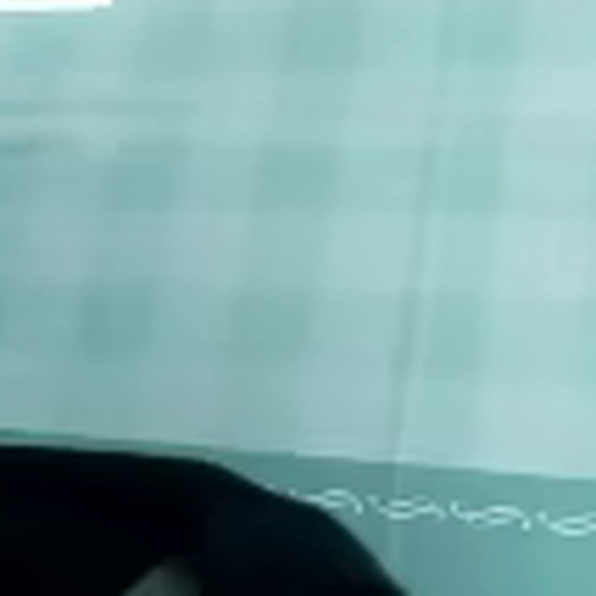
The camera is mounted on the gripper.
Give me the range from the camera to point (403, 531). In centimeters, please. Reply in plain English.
It's about 52.9 centimetres away.
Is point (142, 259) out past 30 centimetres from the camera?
Yes
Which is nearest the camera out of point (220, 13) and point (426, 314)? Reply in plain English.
Point (426, 314) is in front.
